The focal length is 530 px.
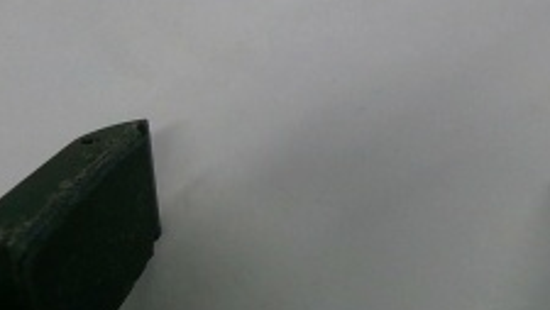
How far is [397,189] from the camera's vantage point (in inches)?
4.17

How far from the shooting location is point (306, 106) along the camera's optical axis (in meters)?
0.116

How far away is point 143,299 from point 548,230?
78mm

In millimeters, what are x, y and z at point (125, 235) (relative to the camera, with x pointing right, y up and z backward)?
(-22, -12, -85)

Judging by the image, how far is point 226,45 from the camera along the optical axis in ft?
0.409

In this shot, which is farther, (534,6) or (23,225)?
(534,6)

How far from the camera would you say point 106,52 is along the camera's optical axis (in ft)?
0.420

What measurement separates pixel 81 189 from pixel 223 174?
0.043 metres

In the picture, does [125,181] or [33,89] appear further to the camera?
[33,89]

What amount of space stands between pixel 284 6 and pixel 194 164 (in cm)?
4.4

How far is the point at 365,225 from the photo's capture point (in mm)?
104

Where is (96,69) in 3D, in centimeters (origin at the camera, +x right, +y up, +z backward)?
(-4.0, 2.0, -12.7)

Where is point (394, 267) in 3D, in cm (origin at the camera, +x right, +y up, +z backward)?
(2.3, -2.1, -10.0)

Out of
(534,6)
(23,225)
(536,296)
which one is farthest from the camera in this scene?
(534,6)

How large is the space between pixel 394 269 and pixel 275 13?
66 mm

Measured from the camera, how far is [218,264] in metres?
0.105

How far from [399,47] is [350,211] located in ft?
0.132

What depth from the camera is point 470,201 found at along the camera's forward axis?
10.3cm

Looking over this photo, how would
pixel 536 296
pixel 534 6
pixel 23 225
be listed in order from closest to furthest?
pixel 23 225 < pixel 536 296 < pixel 534 6

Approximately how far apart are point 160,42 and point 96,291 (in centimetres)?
6.8

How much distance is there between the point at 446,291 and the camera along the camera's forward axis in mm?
97

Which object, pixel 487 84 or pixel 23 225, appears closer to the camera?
pixel 23 225

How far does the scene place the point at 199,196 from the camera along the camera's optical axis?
0.111m
